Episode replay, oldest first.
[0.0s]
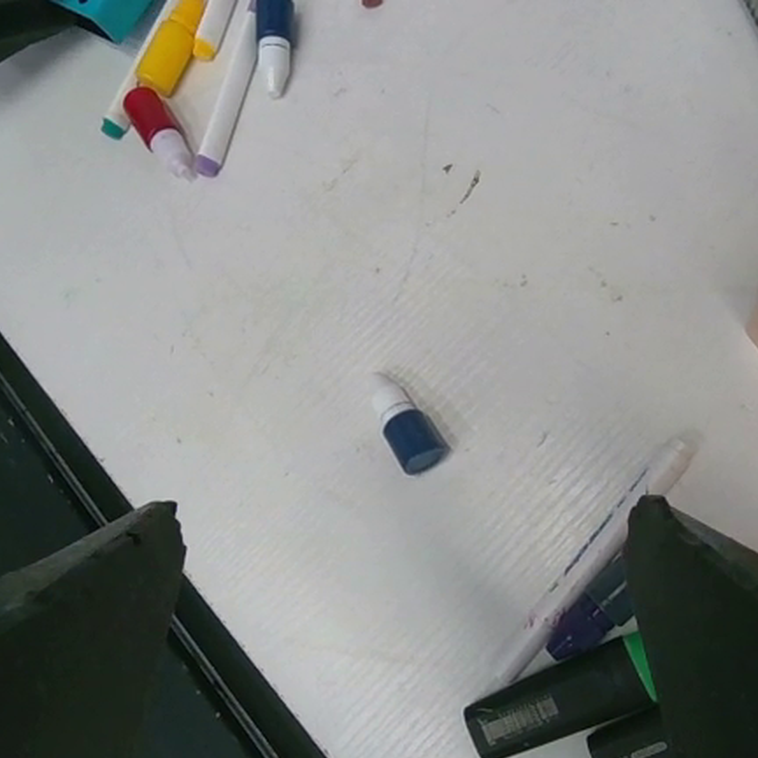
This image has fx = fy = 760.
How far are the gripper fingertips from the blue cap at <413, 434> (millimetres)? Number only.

181

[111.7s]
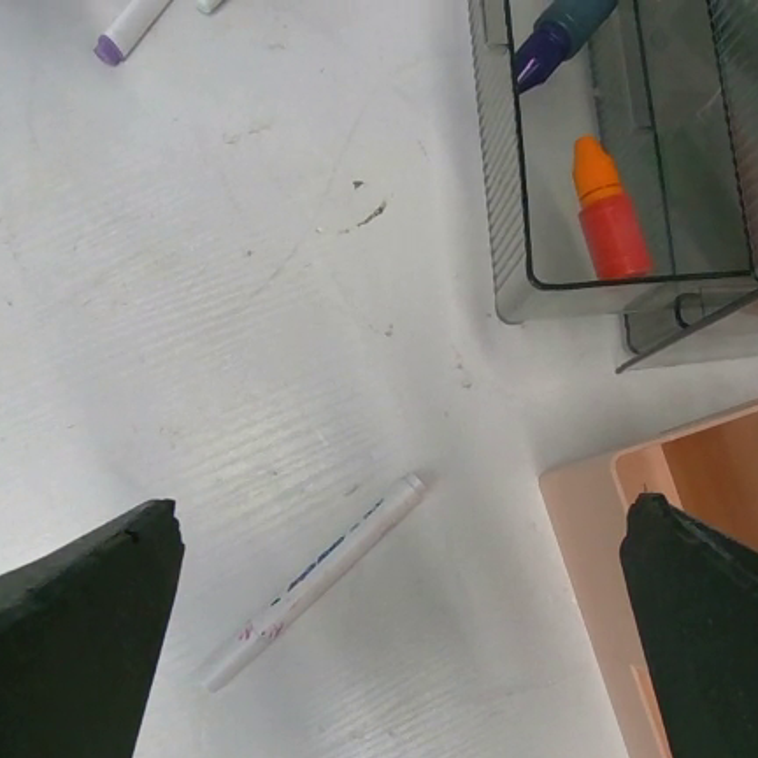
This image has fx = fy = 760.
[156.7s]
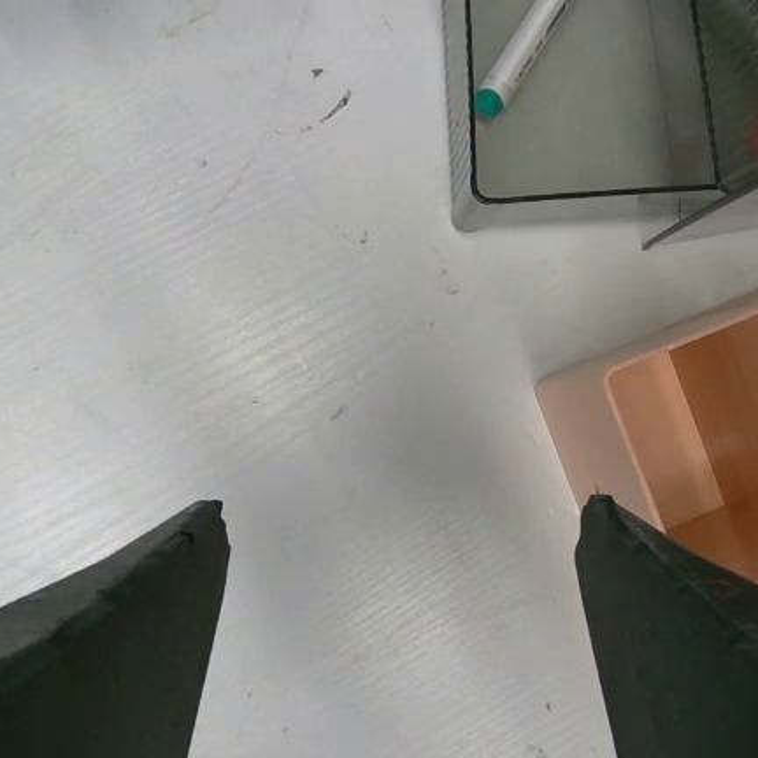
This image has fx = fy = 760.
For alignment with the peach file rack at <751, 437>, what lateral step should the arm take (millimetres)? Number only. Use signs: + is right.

131

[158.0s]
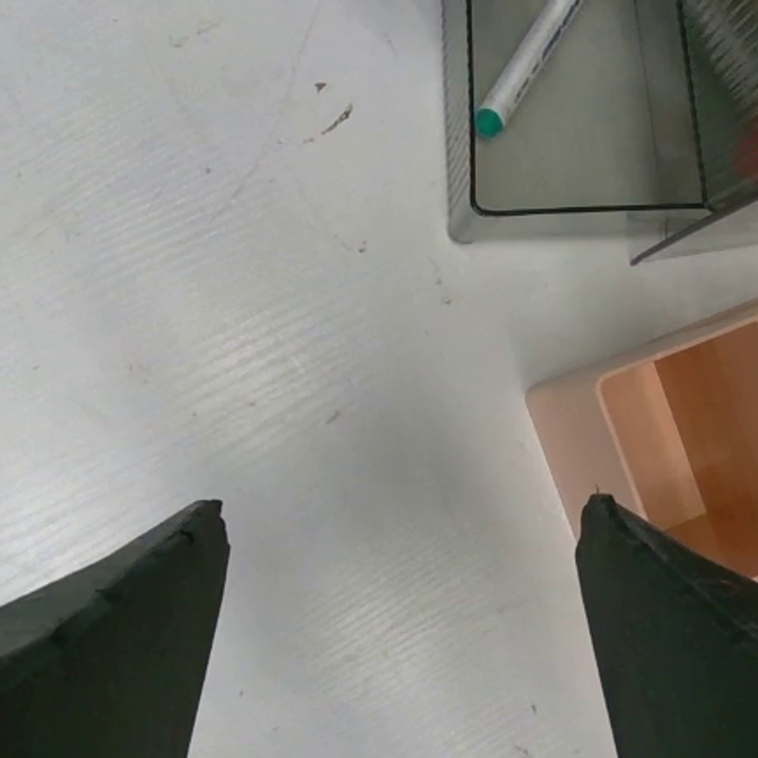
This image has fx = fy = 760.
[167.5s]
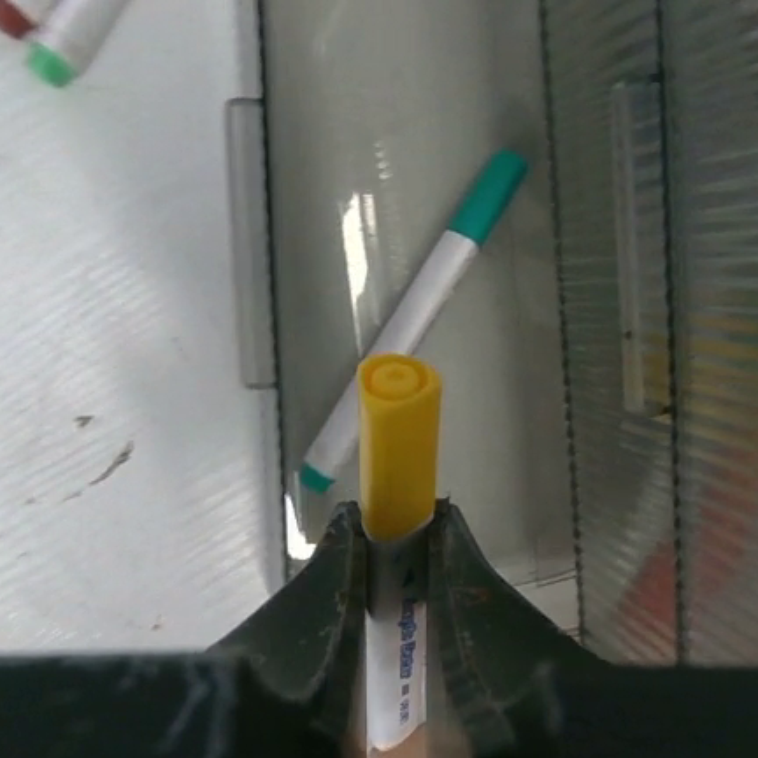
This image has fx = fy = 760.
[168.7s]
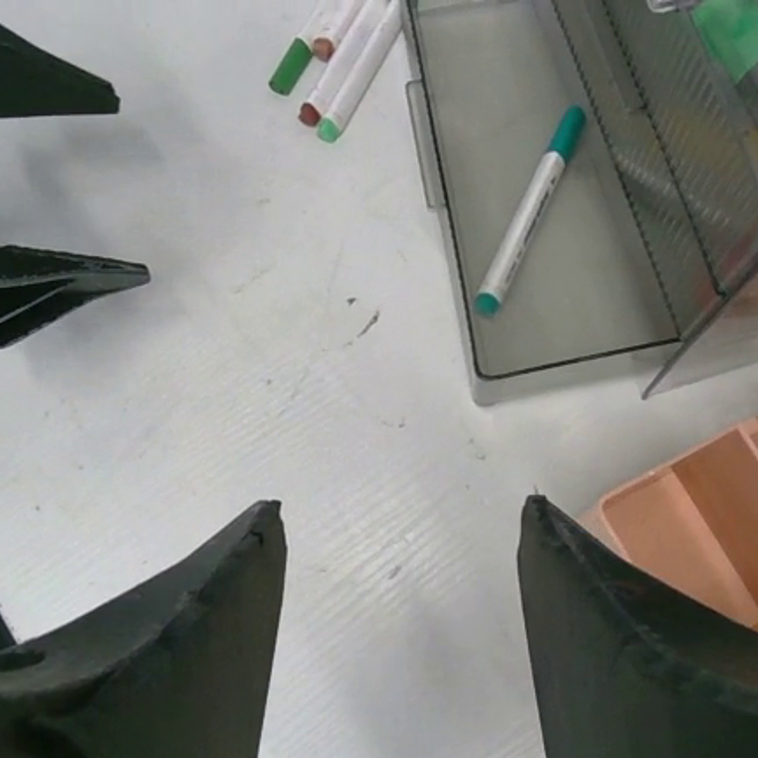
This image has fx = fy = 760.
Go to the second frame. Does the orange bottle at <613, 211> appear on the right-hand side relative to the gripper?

yes

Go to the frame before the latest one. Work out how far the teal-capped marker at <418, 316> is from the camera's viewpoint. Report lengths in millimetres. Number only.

235

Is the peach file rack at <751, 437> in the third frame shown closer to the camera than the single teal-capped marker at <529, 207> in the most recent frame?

yes

